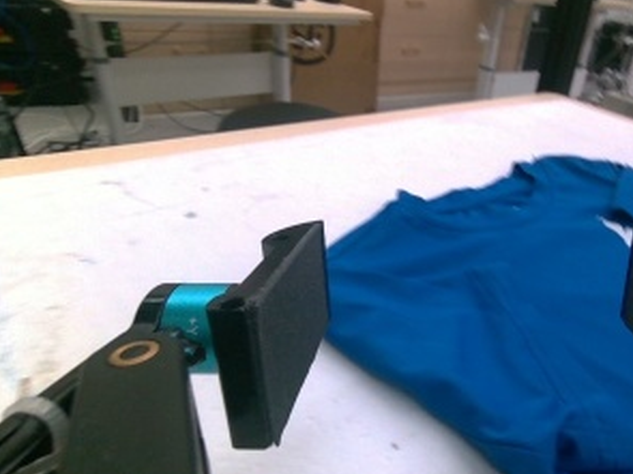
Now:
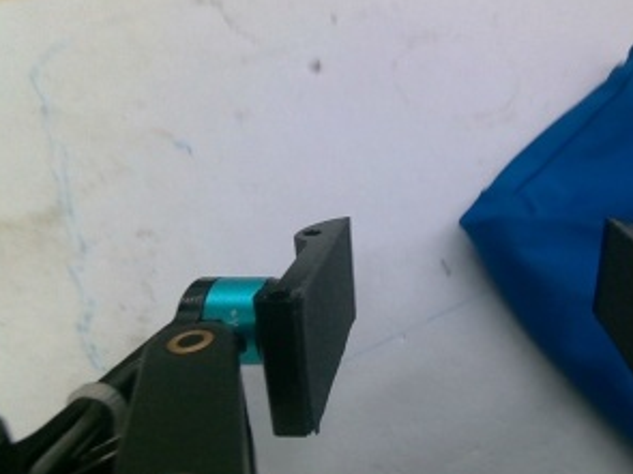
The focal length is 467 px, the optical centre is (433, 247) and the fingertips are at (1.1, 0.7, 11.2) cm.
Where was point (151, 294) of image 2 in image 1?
[58, 339]
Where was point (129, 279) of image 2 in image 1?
[40, 332]
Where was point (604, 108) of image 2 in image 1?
[376, 222]
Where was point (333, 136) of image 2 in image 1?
[200, 250]
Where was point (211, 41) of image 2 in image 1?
[113, 204]
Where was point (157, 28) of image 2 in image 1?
[72, 198]
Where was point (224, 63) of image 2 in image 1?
[122, 215]
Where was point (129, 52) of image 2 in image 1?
[49, 212]
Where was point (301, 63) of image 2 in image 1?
[179, 213]
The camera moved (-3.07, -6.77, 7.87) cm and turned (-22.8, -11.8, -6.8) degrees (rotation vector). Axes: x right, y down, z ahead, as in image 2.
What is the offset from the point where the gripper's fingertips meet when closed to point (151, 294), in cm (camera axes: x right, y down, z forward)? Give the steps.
In image 1: (58, 339)
Lens distortion: small
Without the rotation = (58, 339) rotated by (22.8, 11.8, 6.8) degrees = (194, 115)
Parallax in y = 115 - 294 = -179 px
Pixels from centre = 115 - 247 = -132 px
Depth = (focal length * move down - pixels from centre * move ahead) / parallax = (467 * (-6.77) - (-132) * 7.87) / (-179) = (-3161.59 - (-1038.84)) / (-179) = -2122.75 / (-179) = 11.9 cm
Right of the camera = (x - centre x) * depth / focal length = (151 - 433) * 11.9 / 467 = -7.2 cm
Down from the camera = (y - centre y) * depth / focal length = (294 - 247) * 11.9 / 467 = 1.2 cm
Offset = (right, down, depth) - fingertips = (-7.2, 1.2, 11.9) - (1.1, 0.7, 11.2) = (-8.3, 0.5, 0.7) cm
Between the fingers? no
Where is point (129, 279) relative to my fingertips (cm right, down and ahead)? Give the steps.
In image 1: (40, 332)
Lens distortion: small
Without the rotation = (40, 332) rotated by (22.8, 11.8, 6.8) degrees = (179, 107)
Parallax in y = 107 - 279 = -172 px
Pixels from centre = 107 - 247 = -140 px
Depth = (focal length * move down - pixels from centre * move ahead) / parallax = (467 * (-6.77) - (-140) * 7.87) / (-172) = (-3161.59 - (-1101.8)) / (-172) = -2059.79 / (-172) = 12.0 cm
Right of the camera = (x - centre x) * depth / focal length = (129 - 433) * 12.0 / 467 = -7.8 cm
Down from the camera = (y - centre y) * depth / focal length = (279 - 247) * 12.0 / 467 = 0.8 cm
Offset = (right, down, depth) - fingertips = (-7.8, 0.8, 12.0) - (1.1, 0.7, 11.2) = (-8.9, 0.1, 0.8) cm
Between the fingers? no
